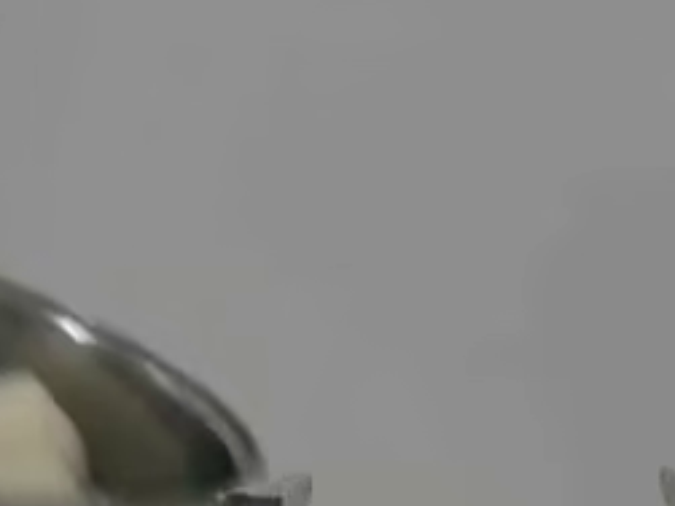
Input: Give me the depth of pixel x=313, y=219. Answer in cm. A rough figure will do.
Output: Looks like 69 centimeters.
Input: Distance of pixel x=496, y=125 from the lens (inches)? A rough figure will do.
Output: Close to 25 inches.
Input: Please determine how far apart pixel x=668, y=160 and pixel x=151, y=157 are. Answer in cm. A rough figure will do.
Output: Around 42 centimeters.
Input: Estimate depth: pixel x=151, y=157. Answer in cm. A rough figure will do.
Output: The camera is 76 centimeters from pixel x=151, y=157.
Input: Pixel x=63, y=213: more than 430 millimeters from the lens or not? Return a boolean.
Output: True
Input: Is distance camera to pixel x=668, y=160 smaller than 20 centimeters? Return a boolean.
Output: False
